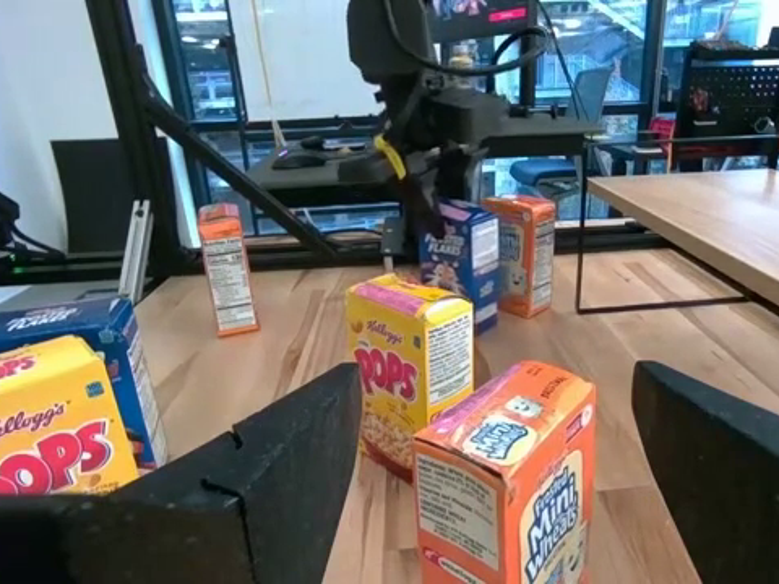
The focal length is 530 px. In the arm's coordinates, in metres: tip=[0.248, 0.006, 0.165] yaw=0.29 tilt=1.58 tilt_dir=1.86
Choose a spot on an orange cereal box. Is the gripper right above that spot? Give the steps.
Orange cereal box: at (525, 213)
Where the gripper would land: below the picture
Gap right in the picture: about 0.062 m
Gap up in the picture: about 0.435 m
Picture right, in the arm's axes = (cos(yaw), sin(yaw)) = (cos(0.29), sin(0.29)) = (0.958, 0.286)
Picture up, in the arm's axes = (-sin(yaw), cos(yaw)) = (-0.286, 0.958)
Move = gap right * picture right + gap up * picture up = 0.062 * (0.958, 0.286) + 0.435 * (-0.286, 0.958) = (-0.065, 0.434) m
Target = tip + move = (0.248, 0.006) + (-0.065, 0.434) = (0.183, 0.440) m
Distance to move = sqrt((-0.065)^2 + 0.434^2) = 0.439 m
Lined up (within 0.02 m)? 0.439 >= 0.02, so no
